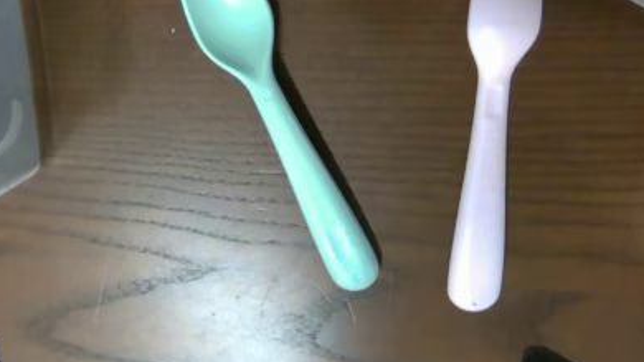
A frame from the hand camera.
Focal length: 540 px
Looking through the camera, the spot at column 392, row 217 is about 0.24m away.
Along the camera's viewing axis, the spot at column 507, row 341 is 0.25m out.
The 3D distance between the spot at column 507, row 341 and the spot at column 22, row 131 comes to 0.24m.
